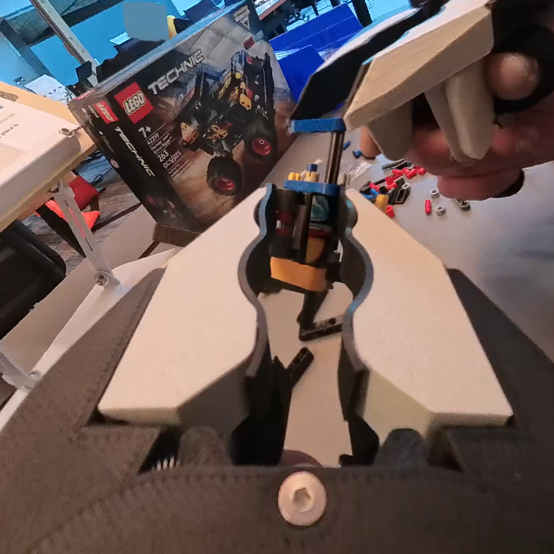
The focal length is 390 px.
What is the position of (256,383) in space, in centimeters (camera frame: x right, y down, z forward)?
(-0.3, 1.9, 7.4)

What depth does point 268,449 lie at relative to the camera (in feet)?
0.779

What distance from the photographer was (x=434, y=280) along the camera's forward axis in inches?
3.46

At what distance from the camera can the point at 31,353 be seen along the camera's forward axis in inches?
19.63

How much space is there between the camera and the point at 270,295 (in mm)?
342

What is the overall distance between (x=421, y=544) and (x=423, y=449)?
0.014 metres

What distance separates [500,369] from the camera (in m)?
0.069

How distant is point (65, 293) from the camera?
580 mm

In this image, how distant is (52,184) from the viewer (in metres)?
0.376

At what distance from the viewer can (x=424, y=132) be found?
7.39 inches

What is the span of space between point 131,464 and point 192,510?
0.045ft

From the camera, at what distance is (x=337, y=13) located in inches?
24.58

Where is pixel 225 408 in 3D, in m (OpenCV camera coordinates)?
(-0.009, 0.022, 0.073)

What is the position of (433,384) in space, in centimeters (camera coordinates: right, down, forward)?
(2.7, 1.8, 6.8)

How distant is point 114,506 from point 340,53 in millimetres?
166
